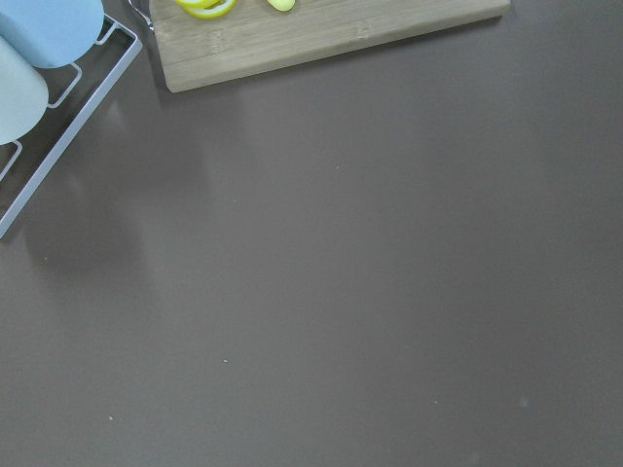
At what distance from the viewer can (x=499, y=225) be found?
41.5 centimetres

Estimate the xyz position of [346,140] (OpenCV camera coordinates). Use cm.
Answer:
(3.2, -8.9, 42.1)

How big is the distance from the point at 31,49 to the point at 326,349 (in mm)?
325

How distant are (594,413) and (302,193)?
1.068 ft

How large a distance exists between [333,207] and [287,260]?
6.4 cm

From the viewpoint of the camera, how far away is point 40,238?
406 mm

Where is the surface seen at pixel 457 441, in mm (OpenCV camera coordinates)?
(126, 179, 395)

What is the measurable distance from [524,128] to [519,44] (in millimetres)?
84

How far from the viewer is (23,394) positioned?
0.392 metres

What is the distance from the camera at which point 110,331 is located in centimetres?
39.9

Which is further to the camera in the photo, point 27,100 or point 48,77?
point 48,77

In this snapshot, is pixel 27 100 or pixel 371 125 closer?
pixel 27 100

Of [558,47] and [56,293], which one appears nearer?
[56,293]

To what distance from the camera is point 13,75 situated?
1.021 feet

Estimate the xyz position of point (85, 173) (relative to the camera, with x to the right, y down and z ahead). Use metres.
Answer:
(-0.207, -0.057, 0.414)

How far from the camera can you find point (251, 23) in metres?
0.415

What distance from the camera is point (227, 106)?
42.3 centimetres

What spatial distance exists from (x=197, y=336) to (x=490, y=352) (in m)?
0.260

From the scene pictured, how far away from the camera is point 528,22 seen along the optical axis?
1.434 ft

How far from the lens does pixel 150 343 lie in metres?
0.399

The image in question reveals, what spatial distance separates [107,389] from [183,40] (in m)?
0.318

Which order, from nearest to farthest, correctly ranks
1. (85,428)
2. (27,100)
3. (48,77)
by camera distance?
(27,100) → (85,428) → (48,77)

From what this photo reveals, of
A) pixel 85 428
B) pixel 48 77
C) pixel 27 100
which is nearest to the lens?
pixel 27 100
